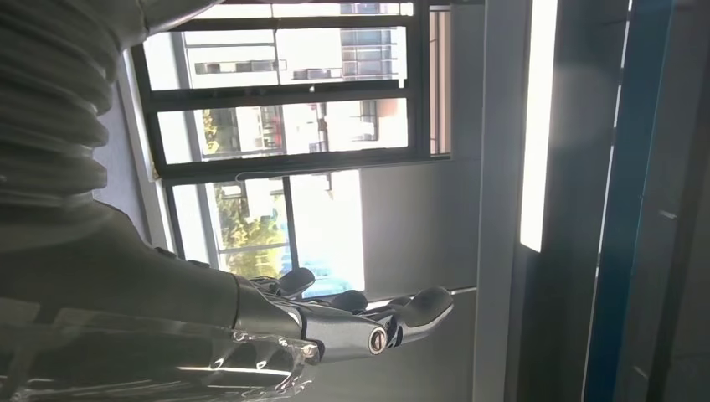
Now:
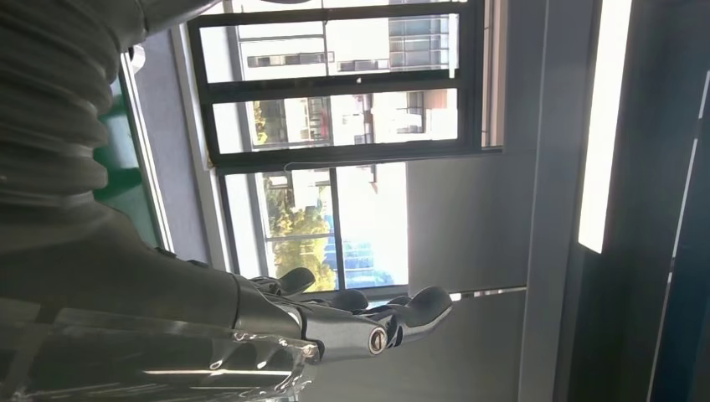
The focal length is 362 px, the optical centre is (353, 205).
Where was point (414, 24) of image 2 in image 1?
[365, 35]
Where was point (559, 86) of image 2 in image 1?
[499, 97]
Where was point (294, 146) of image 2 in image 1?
[247, 155]
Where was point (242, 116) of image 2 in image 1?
[190, 125]
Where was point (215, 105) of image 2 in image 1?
[160, 114]
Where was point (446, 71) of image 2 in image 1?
[396, 81]
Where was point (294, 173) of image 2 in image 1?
[247, 183]
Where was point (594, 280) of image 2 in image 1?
[536, 277]
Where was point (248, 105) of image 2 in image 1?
[196, 113]
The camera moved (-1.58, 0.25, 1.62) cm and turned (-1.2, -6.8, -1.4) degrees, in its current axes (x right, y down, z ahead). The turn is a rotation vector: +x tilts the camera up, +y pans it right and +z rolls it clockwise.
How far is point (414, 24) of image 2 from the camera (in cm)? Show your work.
Match in image 1: (365, 35)
Lens distortion: small
With the camera's turn undone = (365, 35) rotated by (1.2, 6.8, 1.4) degrees = (413, 24)
Disparity in x = 413 - 414 = -1 px, too small to triangulate
Depth: about 245.8 cm
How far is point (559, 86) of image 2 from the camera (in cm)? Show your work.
Match in image 1: (499, 97)
Lens distortion: small
With the camera's turn undone = (499, 97) rotated by (1.2, 6.8, 1.4) degrees = (556, 86)
Disparity in x = 556 - 559 = -3 px, too small to triangulate
Depth: about 222.8 cm
